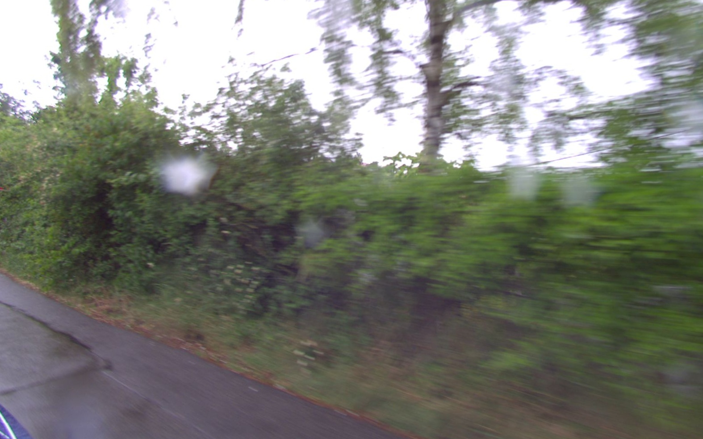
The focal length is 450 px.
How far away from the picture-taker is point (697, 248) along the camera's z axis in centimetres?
226

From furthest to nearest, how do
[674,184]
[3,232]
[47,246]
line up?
[3,232] → [47,246] → [674,184]

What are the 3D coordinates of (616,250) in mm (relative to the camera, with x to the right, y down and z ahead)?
(1574, 181, 2635)

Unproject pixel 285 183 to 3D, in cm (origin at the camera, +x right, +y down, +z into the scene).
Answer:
(-74, -40, 498)

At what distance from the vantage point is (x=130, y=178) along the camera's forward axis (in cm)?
545

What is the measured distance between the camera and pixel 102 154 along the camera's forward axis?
6.06m

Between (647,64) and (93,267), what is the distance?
8.68 meters

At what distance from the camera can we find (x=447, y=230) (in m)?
3.40

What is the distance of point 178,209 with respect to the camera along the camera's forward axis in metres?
6.18

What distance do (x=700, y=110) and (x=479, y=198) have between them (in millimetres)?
1387

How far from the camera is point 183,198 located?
6.03 m

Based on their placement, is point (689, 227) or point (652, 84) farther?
point (652, 84)

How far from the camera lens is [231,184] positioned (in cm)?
560

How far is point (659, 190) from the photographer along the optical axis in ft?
7.85

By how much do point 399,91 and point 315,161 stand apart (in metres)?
1.73

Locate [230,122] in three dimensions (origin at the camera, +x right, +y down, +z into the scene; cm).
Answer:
(-173, -136, 637)

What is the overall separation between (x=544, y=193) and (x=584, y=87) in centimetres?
147

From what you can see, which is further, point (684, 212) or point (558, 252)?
point (558, 252)

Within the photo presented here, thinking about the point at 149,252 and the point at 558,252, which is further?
the point at 149,252

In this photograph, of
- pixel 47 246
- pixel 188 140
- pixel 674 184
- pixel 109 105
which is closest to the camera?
pixel 674 184

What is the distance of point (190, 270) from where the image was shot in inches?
342

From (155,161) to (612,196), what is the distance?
5.71 m

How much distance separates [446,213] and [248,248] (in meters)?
2.97
